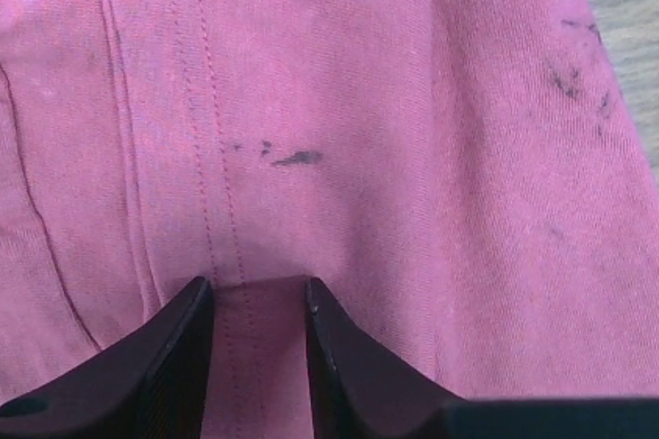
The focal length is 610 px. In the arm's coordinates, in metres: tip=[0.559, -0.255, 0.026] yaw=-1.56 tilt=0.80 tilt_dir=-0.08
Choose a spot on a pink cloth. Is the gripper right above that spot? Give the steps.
Pink cloth: at (94, 71)
Spot straight below the gripper: (257, 283)
Gap right in the picture ≈ -0.037 m
Gap up in the picture ≈ 0.051 m
Picture right, in the arm's axes = (cos(yaw), sin(yaw)) = (cos(-1.56), sin(-1.56)) = (0.011, -1.000)
Picture up, in the arm's axes = (-sin(yaw), cos(yaw)) = (1.000, 0.011)
Move = gap right × picture right + gap up × picture up = -0.037 × (0.011, -1.000) + 0.051 × (1.000, 0.011) = (0.051, 0.038) m
Goal = tip + move = (0.559, -0.255) + (0.051, 0.038) = (0.610, -0.217) m
Distance to move = √(0.051² + 0.038²) = 0.064 m
Lined up (within 0.02 m)? 0.064 ≥ 0.02, so no
